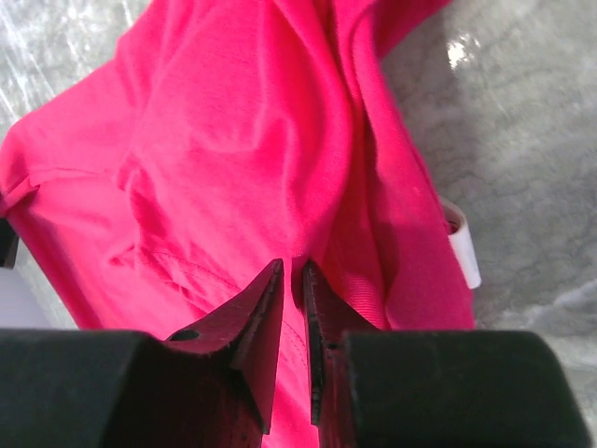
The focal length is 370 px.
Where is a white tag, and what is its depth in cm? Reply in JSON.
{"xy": [461, 240], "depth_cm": 10.8}
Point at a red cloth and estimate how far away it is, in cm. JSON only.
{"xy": [237, 140], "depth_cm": 15.1}
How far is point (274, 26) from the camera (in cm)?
11.9
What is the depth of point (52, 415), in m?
0.03
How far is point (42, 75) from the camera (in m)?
0.27
